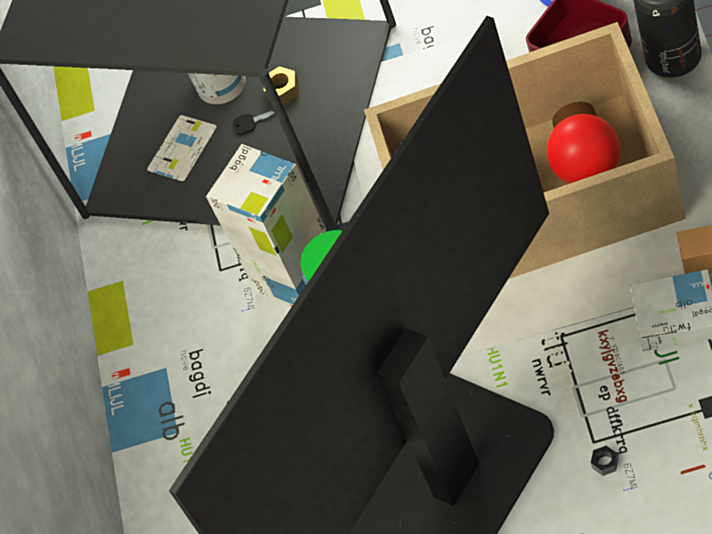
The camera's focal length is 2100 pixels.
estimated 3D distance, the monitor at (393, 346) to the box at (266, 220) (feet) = 1.0
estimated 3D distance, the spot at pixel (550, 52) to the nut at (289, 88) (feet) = 1.1
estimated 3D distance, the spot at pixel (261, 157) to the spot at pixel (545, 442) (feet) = 1.4
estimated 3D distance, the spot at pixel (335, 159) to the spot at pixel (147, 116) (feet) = 0.9
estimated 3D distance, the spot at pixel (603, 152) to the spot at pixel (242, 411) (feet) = 2.1
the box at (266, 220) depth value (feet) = 7.3
